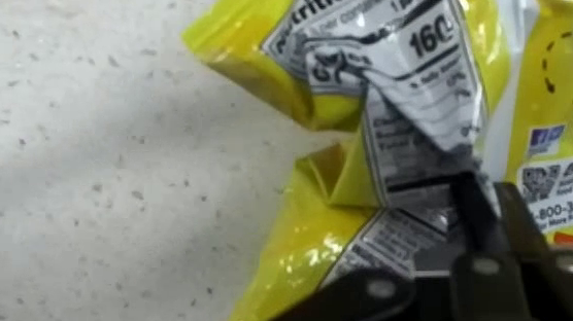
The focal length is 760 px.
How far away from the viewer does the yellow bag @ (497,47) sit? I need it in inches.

The yellow bag @ (497,47) sits about 5.9 in away.

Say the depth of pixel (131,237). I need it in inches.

Estimated at 9.3 in.

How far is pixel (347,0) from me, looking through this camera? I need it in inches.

It's 5.9 in away.

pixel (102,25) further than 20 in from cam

no

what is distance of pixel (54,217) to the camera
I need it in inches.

The depth is 9.3 in.

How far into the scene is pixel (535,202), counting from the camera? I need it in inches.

I'd say 6.7 in.

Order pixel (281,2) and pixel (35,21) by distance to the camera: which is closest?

It's pixel (281,2).

